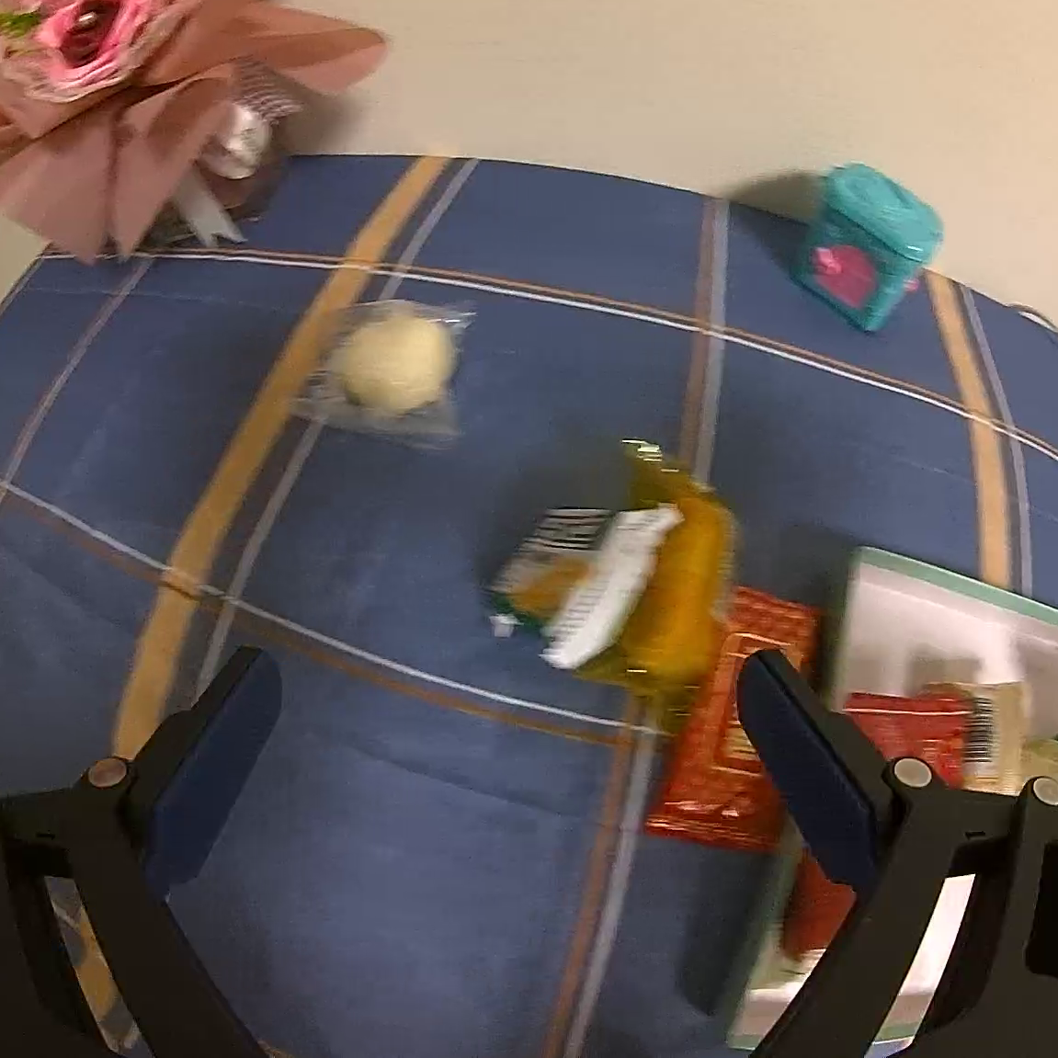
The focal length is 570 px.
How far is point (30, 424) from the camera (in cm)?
30.5
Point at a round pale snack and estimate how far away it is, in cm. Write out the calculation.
Location: (397, 362)
Endpoints: (343, 385), (452, 341)
Span in pixels = sqrt((452 - 343)^2 + (385 - 341)^2) = 118 px
Actual span ≈ 5.9 cm
Distance from the camera = focal length * actual span / span in pixels = 570 * 5.9 / 118 = 28.5 cm
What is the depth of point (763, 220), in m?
0.366
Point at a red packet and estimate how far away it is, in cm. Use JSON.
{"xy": [719, 798], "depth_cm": 19.7}
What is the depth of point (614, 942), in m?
0.178
